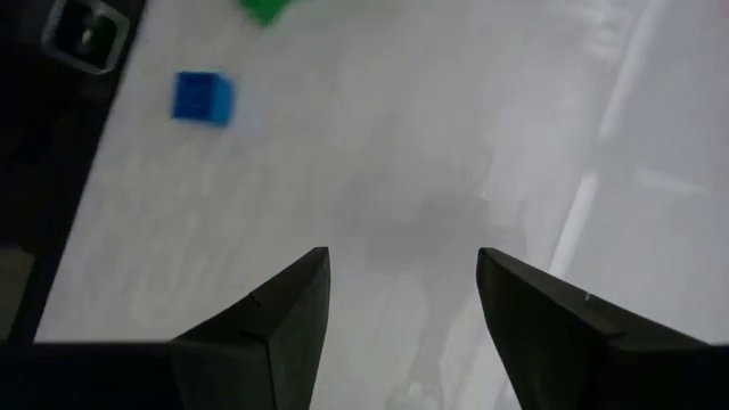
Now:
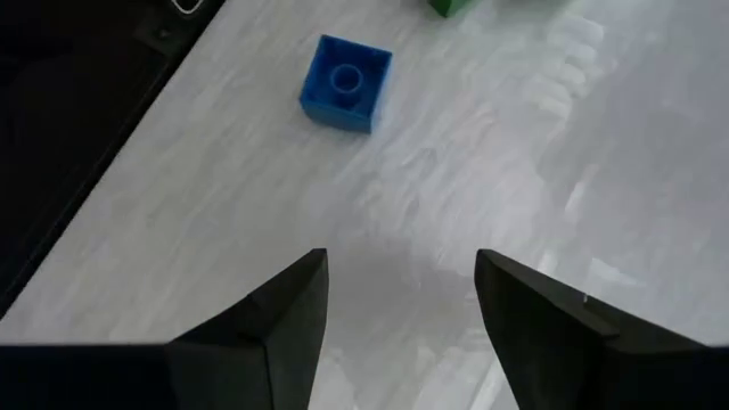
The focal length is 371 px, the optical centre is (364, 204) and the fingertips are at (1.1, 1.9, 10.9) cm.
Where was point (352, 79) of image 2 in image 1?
[199, 98]
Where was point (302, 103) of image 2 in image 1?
[177, 119]
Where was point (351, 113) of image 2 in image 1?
[205, 118]
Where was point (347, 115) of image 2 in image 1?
[205, 119]
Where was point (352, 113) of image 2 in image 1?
[206, 118]
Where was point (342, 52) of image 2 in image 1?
[191, 81]
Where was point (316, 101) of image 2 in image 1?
[184, 116]
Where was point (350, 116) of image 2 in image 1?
[206, 119]
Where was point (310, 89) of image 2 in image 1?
[177, 109]
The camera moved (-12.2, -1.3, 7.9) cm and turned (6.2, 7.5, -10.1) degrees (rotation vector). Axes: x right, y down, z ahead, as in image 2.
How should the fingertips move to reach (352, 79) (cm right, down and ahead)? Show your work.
Same point in image 1: (199, 98)
Lens distortion: small
With the camera's turn undone = (199, 98) rotated by (-6.2, -7.5, 10.1) degrees = (162, 102)
Parallax in x = 162 - 352 = -190 px
Pixels from centre = 162 - 364 = -202 px
Depth = (focal length · move right - pixels from centre · move ahead) / parallax = (371 · (-12.2) - (-202) · 7.9) / (-190) = (-4526.2 - (-1595.8)) / (-190) = -2930.4 / (-190) = 15.4 cm
Right of the camera = (x - centre x) · depth / focal length = (352 - 364) · 15.4 / 371 = -0.5 cm
Down from the camera = (y - centre y) · depth / focal length = (79 - 204) · 15.4 / 371 = -5.2 cm
From the fingertips = (right, down, depth) - fingertips = (-0.5, -5.2, 15.4) - (1.1, 1.9, 10.9) = (-1.6, -7.1, 4.5) cm
Between the fingers? no
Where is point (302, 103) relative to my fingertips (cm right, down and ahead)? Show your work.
Same point in image 1: (177, 119)
Lens distortion: small
With the camera's turn undone = (177, 119) rotated by (-6.2, -7.5, 10.1) degrees = (133, 118)
Parallax in x = 133 - 302 = -169 px
Pixels from centre = 133 - 364 = -231 px
Depth = (focal length · move right - pixels from centre · move ahead) / parallax = (371 · (-12.2) - (-231) · 7.9) / (-169) = (-4526.2 - (-1824.9)) / (-169) = -2701.3 / (-169) = 16.0 cm
Right of the camera = (x - centre x) · depth / focal length = (302 - 364) · 16.0 / 371 = -2.7 cm
Down from the camera = (y - centre y) · depth / focal length = (103 - 204) · 16.0 / 371 = -4.4 cm
From the fingertips = (right, down, depth) - fingertips = (-2.7, -4.4, 16.0) - (1.1, 1.9, 10.9) = (-3.8, -6.3, 5.1) cm
Between the fingers? no
